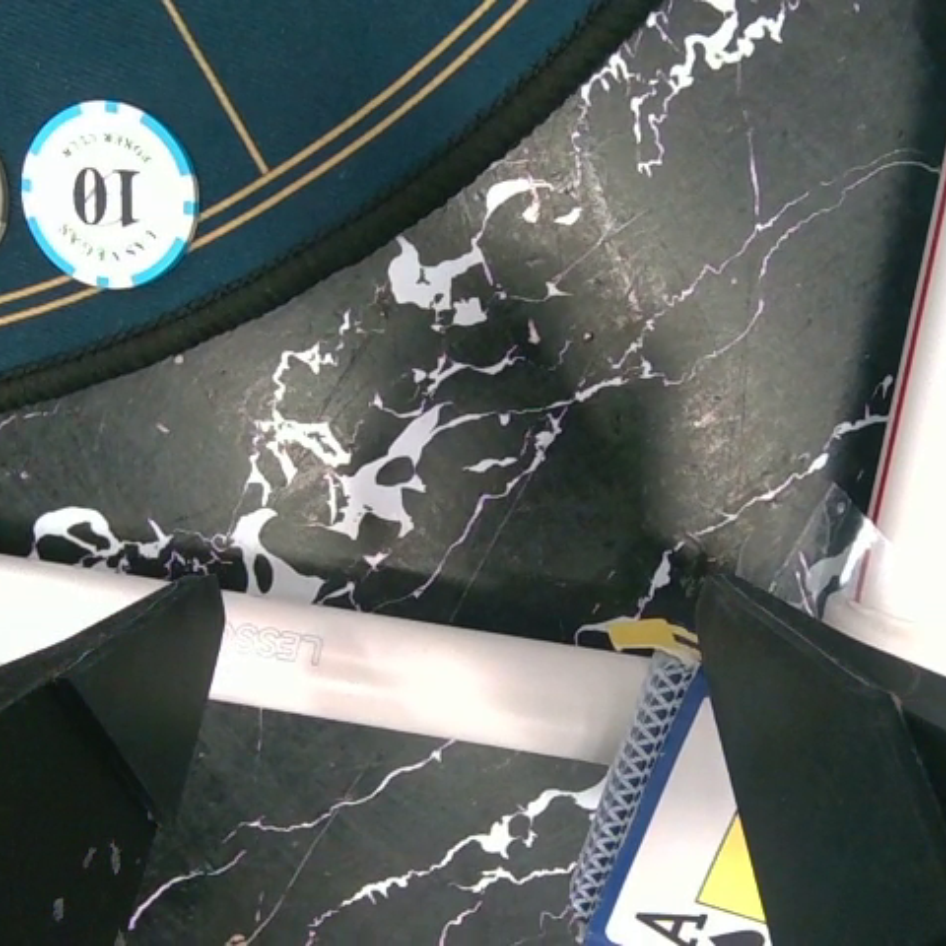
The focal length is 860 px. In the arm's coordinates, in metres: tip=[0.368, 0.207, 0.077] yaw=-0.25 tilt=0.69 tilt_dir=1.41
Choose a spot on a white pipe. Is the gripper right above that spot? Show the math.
White pipe: at (416, 678)
Where the gripper would land: (474, 515)
Gap right in the image ≈ -0.012 m
Gap up in the image ≈ -0.032 m
Image right, in the arm's axes = (cos(yaw), sin(yaw)) = (cos(-0.25), sin(-0.25)) = (0.969, -0.247)
Image up, in the arm's axes = (-sin(yaw), cos(yaw)) = (0.247, 0.969)
Move = gap right × image right + gap up × image up = -0.012 × (0.969, -0.247) + (-0.032) × (0.247, 0.969) = (-0.020, -0.028) m
Target = tip + move = (0.368, 0.207) + (-0.020, -0.028) = (0.348, 0.179) m
Distance to move = √((-0.020)² + (-0.028)²) = 0.034 m
Lined up (within 0.02 m)? 0.034 ≥ 0.02, so no
